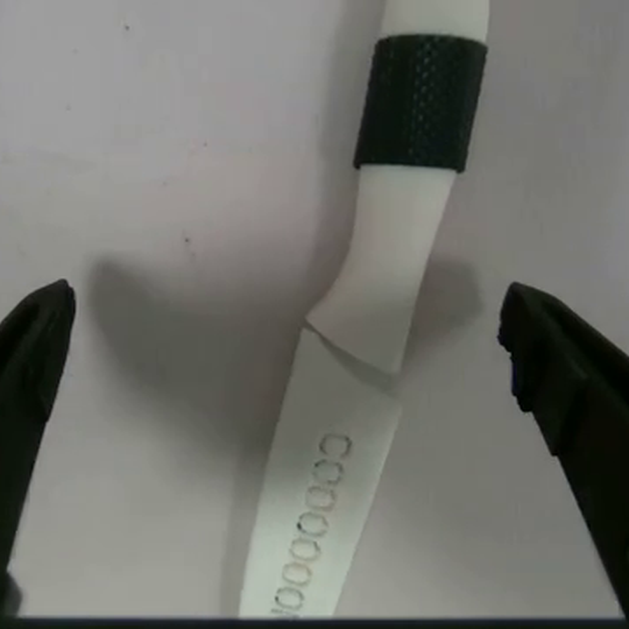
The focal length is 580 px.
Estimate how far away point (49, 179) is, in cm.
13.2
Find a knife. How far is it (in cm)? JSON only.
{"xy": [403, 127], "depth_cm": 11.4}
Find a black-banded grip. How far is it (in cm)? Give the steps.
Location: (426, 67)
Endpoints: (409, 166), (433, 35)
Size in pixels = √((433 - 409)² + (166 - 35)²) = 133 px
True size ≈ 2.4 cm
Depth = focal length · true size / size in pixels = 580 · 2.4 / 133 = 10.5 cm
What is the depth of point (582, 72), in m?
0.122
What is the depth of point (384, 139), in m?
0.117
